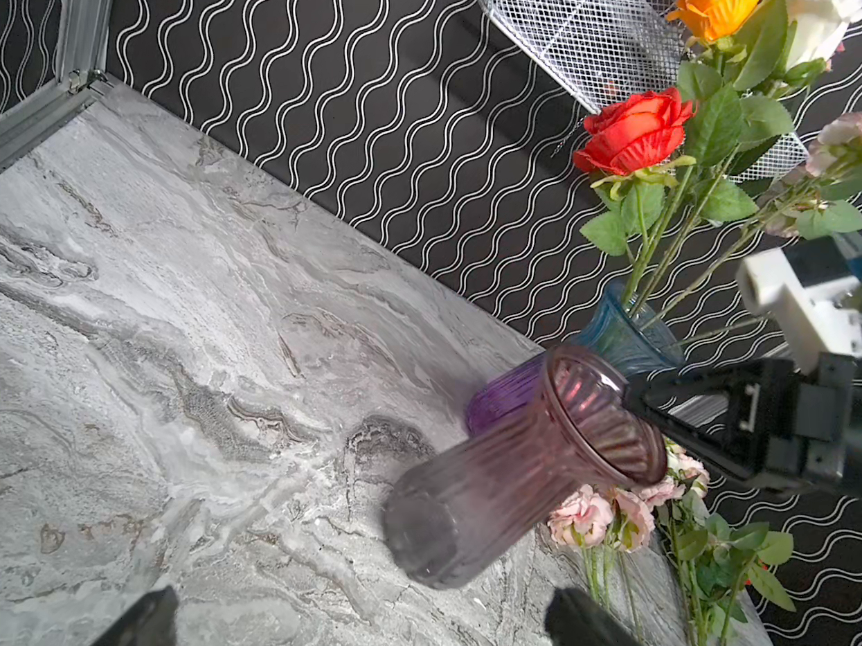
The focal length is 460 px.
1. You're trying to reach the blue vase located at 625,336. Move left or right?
right
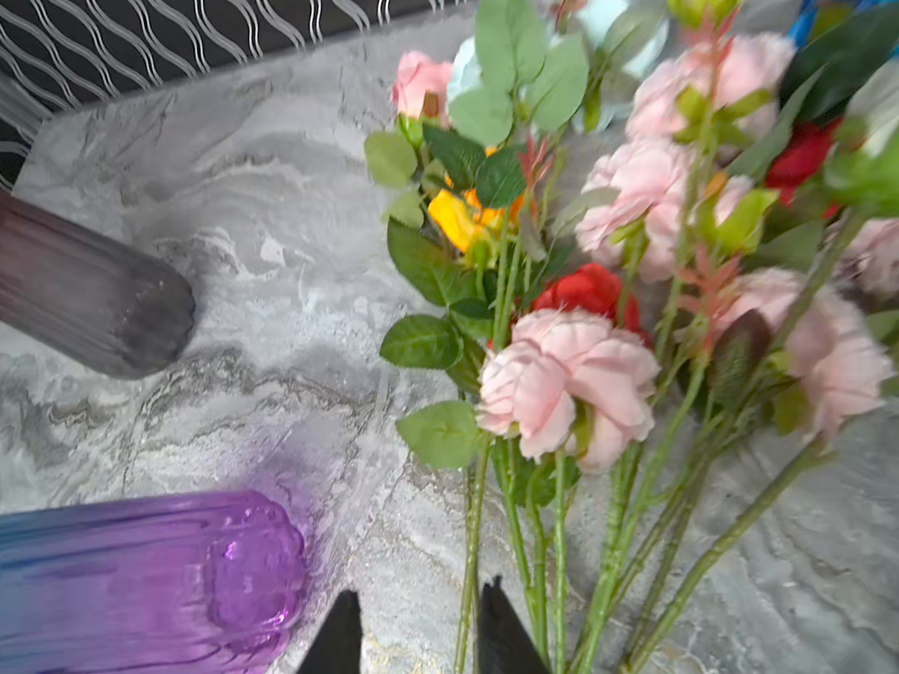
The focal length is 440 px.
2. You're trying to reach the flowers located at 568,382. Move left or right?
right
